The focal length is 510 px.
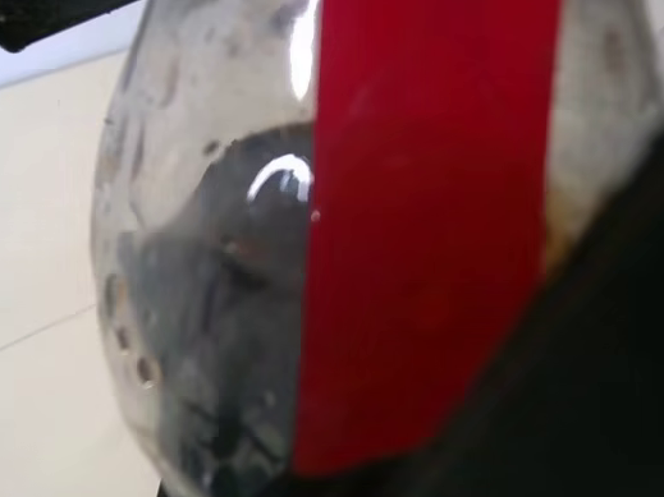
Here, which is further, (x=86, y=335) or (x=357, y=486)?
(x=86, y=335)

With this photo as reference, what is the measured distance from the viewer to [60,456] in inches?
6.23

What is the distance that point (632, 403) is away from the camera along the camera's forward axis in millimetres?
67

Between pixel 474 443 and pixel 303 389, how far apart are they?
2.3 cm

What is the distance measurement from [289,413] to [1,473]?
0.473 feet

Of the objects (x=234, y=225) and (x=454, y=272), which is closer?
(x=454, y=272)

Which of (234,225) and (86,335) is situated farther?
(86,335)

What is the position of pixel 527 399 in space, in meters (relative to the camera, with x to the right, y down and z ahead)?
(0.025, 0.020, 0.066)

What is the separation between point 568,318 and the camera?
0.073 m

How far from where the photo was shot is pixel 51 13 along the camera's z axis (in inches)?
2.97

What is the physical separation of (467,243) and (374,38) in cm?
3.6

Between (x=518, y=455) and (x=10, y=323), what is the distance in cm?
21.9

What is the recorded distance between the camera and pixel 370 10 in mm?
81

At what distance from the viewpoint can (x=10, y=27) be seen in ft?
0.241

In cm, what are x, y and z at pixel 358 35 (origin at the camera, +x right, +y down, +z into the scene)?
(0.4, -3.4, 8.1)

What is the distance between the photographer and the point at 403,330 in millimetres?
67

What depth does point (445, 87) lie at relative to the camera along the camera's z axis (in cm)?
8.5

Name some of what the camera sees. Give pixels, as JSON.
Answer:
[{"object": "dark drink", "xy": [225, 369]}]
